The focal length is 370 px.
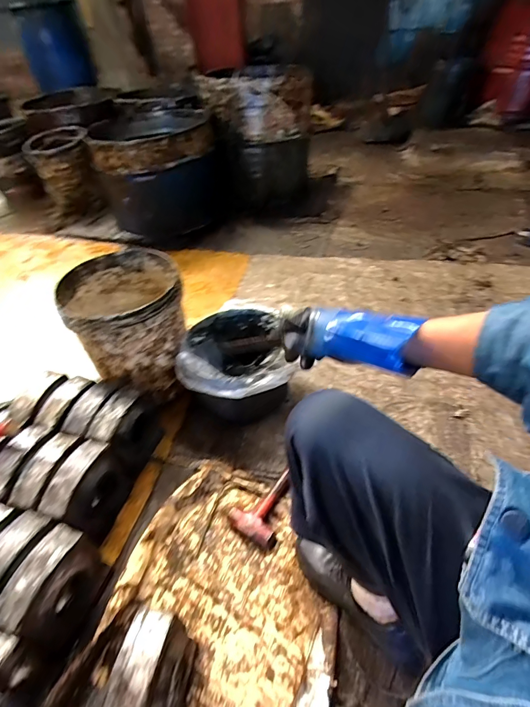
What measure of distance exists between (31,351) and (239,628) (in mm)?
1020

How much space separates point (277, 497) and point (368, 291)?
0.786 meters

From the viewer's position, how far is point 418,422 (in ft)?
3.090

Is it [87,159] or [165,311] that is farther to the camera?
[87,159]

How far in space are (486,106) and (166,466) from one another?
1779 millimetres

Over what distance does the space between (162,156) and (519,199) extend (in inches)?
53.48

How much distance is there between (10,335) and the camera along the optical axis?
48.94 inches

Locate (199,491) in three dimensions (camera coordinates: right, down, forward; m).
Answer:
(-0.151, 0.319, 0.853)

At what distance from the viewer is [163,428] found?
0.996 metres

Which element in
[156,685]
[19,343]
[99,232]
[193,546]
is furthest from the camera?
[99,232]

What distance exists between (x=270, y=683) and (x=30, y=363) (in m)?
1.066

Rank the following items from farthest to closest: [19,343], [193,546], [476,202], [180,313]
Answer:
[476,202]
[19,343]
[180,313]
[193,546]

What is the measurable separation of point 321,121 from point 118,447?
85.22 inches

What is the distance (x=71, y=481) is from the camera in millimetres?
714

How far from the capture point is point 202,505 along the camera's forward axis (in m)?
0.839

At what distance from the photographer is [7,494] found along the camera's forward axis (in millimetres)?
713

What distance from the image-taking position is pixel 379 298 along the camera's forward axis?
1.257m

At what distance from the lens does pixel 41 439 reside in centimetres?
78.7

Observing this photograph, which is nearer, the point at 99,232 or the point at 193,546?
the point at 193,546

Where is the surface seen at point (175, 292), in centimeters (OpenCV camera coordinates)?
(-21.5, -14.6, 88.6)

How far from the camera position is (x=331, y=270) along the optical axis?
1.404 m

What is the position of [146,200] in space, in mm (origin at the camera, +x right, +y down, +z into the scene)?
(-464, -601, 1449)

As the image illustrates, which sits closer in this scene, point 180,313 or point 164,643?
point 164,643
